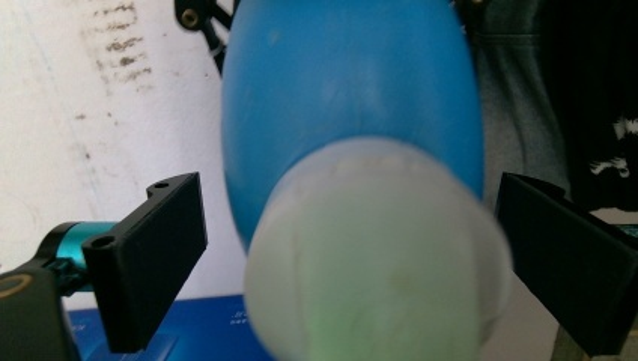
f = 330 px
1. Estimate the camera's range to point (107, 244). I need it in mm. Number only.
65
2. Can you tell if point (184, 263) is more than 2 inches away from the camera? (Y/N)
Y.
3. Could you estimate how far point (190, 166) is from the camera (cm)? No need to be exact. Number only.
27
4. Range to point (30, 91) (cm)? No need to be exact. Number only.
25
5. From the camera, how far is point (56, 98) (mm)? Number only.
252
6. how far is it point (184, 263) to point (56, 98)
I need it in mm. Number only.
250
